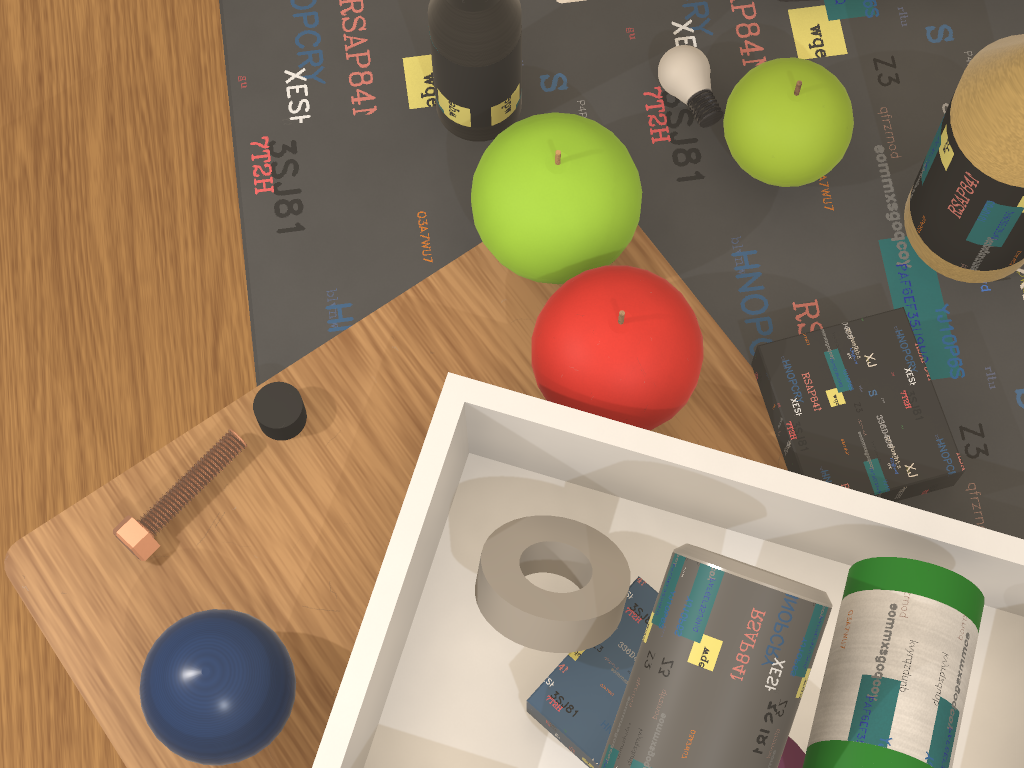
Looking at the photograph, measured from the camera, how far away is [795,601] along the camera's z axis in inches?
27.62

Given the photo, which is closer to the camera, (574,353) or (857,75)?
(574,353)

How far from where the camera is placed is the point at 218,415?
2.869ft

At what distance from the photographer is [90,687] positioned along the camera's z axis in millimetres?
831

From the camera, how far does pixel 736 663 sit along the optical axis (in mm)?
697

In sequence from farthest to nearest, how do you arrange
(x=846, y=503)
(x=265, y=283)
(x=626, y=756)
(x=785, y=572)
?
(x=265, y=283), (x=785, y=572), (x=846, y=503), (x=626, y=756)

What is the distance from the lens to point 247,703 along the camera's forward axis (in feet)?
2.520

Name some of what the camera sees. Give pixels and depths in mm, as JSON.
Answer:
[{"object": "box", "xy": [859, 408], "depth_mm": 846}, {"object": "cap", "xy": [280, 411], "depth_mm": 856}]

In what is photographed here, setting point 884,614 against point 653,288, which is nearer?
point 884,614

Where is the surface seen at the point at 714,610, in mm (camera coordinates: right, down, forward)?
(77, 86, 701)

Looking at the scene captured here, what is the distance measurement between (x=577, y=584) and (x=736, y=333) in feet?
0.512

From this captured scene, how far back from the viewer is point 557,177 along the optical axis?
2.736ft

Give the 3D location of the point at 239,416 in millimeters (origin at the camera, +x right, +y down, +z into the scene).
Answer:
(-129, 15, 874)

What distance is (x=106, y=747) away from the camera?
142.7 cm

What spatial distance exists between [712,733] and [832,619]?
0.518 ft

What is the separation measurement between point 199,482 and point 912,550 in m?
0.322

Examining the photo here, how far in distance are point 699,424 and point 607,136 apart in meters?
0.142

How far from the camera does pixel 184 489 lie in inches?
33.39
